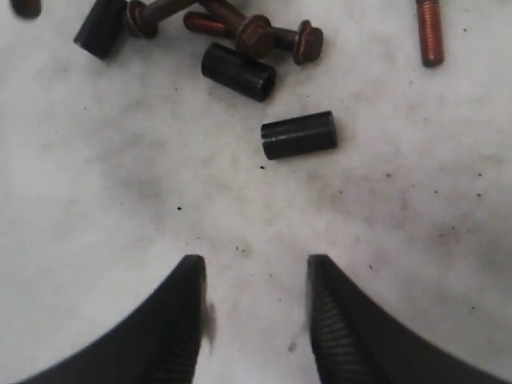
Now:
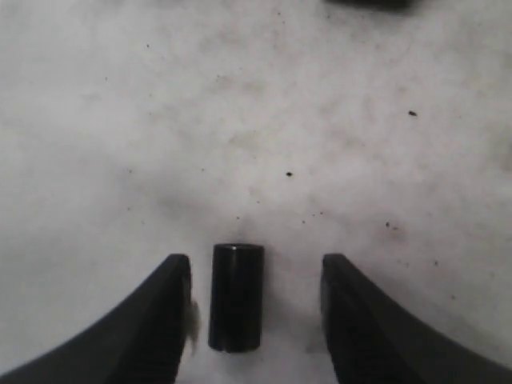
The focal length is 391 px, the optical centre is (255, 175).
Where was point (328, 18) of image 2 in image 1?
[210, 94]
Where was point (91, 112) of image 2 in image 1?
[46, 156]
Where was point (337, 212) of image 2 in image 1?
[210, 235]
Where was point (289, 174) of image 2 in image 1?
[179, 209]
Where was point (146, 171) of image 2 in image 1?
[83, 201]
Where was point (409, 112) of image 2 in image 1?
[260, 166]
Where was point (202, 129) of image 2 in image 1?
[122, 172]
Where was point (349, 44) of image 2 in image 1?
[223, 114]
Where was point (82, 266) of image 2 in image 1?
[41, 267]
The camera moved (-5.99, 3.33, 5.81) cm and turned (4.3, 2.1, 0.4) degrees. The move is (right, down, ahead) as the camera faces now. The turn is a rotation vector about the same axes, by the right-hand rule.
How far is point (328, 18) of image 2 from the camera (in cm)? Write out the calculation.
In image 1: (210, 94)
Lens distortion: small
Without the rotation = (210, 94) rotated by (-4.3, -2.1, -0.4) degrees = (196, 124)
Disparity in x = 196 - 328 = -132 px
Pixels from centre = 196 - 255 = -59 px
Depth = (focal length * move right - pixels from centre * move ahead) / disparity = (391 * (-5.99) - (-59) * 5.81) / (-132) = (-2342.09 - (-342.79)) / (-132) = -1999.3 / (-132) = 15.1 cm
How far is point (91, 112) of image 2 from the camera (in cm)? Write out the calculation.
In image 1: (46, 156)
Lens distortion: small
Without the rotation = (46, 156) rotated by (-4.3, -2.1, -0.4) degrees = (27, 187)
Disparity in y = 187 - 112 = 75 px
Pixels from centre = 187 - 175 = 12 px
Depth = (focal length * move down - pixels from centre * move ahead) / disparity = (391 * 3.33 - 12 * 5.81) / 75 = (1302.03 - 69.72) / 75 = 1232.31 / 75 = 16.4 cm
